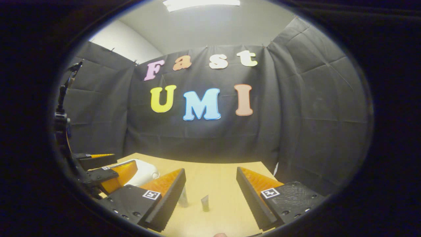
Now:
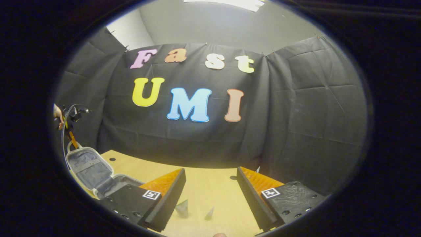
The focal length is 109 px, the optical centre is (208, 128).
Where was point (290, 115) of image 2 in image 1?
[301, 101]
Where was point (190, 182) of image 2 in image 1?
[203, 175]
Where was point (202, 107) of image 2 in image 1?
[213, 105]
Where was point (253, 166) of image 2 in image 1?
[272, 158]
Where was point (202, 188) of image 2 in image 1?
[213, 180]
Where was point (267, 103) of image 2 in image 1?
[277, 93]
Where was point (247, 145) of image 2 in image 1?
[264, 138]
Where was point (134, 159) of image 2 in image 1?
[155, 158]
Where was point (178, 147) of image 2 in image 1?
[196, 145]
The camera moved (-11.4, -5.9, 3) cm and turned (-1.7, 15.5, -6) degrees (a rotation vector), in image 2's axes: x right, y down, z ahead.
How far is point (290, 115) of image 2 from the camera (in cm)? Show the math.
In image 1: (301, 101)
Lens distortion: too large to triangulate
Depth ≈ 62.9 cm
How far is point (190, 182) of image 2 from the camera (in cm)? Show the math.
In image 1: (203, 175)
Lens distortion: too large to triangulate
Depth ≈ 51.9 cm
